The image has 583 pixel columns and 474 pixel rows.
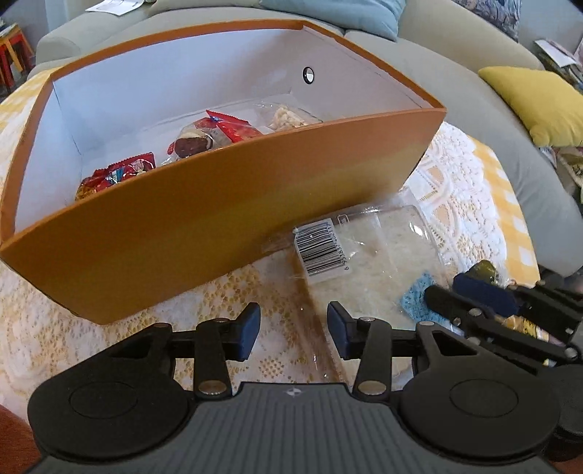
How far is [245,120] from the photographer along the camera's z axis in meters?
0.28

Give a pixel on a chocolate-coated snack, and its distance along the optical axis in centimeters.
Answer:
(191, 144), 22.6 centimeters

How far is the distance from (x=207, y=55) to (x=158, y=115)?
0.09 meters

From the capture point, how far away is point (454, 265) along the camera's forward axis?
9.26 inches

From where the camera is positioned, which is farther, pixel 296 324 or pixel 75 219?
pixel 296 324

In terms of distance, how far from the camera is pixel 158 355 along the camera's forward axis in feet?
0.23

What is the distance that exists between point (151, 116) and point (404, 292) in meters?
0.31

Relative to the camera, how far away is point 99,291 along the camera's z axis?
12.2 cm

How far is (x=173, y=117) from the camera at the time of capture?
275 mm

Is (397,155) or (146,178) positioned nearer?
(146,178)

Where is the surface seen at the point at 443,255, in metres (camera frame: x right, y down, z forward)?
(0.149, 0.012, 0.239)

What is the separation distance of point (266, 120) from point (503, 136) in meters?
0.55

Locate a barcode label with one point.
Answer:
(320,248)

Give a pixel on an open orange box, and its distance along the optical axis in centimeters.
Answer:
[226,204], 12.9 centimeters

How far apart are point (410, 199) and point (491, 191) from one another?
179 millimetres

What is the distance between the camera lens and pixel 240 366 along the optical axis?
0.538 feet

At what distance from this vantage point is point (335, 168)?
0.15 meters

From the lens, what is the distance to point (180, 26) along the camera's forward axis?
50.1 cm

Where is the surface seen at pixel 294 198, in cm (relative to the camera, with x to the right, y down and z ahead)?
(0.1, -2.6, 15.7)

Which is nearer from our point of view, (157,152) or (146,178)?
(146,178)
